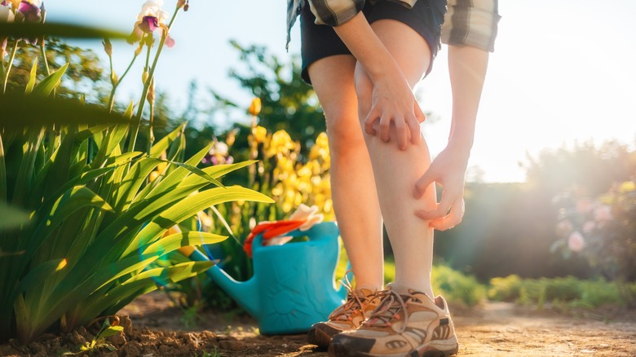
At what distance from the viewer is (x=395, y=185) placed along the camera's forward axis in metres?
1.24

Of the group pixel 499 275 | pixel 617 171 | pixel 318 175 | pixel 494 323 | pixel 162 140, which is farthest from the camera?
pixel 499 275

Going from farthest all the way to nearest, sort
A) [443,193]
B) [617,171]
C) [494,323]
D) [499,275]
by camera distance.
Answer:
[499,275]
[617,171]
[494,323]
[443,193]

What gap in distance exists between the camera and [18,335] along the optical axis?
1319 millimetres

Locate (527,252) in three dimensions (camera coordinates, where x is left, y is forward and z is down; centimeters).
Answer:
(-274, 734, 97)

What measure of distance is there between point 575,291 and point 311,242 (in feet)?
11.8

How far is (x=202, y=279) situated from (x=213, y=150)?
755mm

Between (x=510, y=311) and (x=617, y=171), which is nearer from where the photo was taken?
(x=510, y=311)

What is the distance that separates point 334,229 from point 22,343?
3.67 feet

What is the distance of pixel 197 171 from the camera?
50.2 inches

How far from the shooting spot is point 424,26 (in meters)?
1.42

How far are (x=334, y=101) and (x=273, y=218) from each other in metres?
1.63

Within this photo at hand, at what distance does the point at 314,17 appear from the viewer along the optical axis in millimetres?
1641

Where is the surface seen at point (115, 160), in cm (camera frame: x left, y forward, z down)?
(50, 139, -4)

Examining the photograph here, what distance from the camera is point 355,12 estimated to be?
1.26 meters

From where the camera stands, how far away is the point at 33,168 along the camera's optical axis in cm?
132

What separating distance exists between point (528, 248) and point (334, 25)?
6.73 meters

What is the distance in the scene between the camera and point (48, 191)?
131 centimetres

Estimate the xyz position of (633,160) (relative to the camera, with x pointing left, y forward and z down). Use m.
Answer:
(-3.25, 5.79, -0.19)

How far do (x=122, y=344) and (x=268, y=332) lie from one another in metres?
0.71

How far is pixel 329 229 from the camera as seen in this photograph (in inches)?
83.6

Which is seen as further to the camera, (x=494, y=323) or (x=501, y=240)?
(x=501, y=240)

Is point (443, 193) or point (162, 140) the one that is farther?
point (162, 140)
